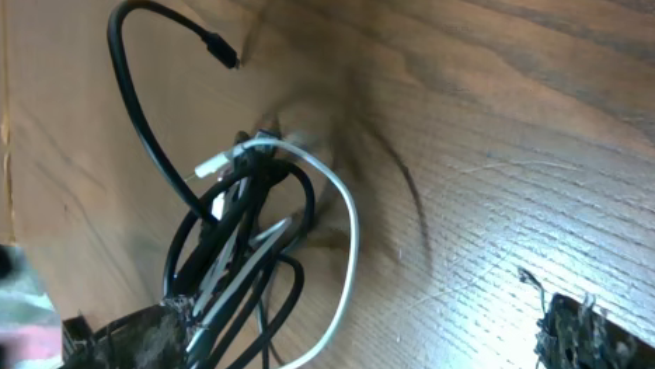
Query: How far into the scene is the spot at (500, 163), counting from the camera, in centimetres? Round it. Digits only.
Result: 16
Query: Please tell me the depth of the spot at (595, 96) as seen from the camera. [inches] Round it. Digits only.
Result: 5
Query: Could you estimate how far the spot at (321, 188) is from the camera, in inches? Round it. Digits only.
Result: 9
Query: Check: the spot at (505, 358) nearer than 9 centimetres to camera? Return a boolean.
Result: false
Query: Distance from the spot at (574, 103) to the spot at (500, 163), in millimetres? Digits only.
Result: 33
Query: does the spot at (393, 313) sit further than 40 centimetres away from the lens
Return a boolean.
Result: false
